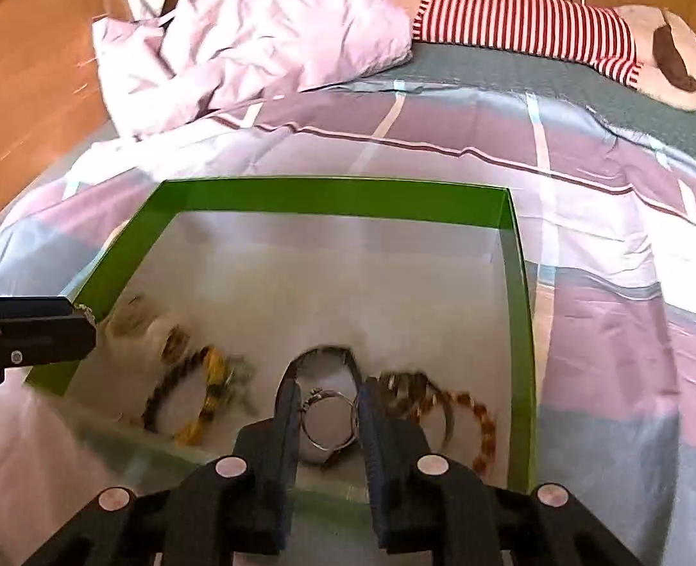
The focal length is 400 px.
Quick one: depth of the spot at pixel <373, 94>? Answer in a sentence. By my estimate, the spot at pixel <373, 94> is 56.2cm from the camera.
Need depth of the spot at pixel <389, 153> from the camera. Answer in a sentence. Measured from the camera, the spot at pixel <389, 153> is 43.7cm away.
Is the camera closer to the spot at pixel <240, 205> than to the spot at pixel <510, 339>? Nope.
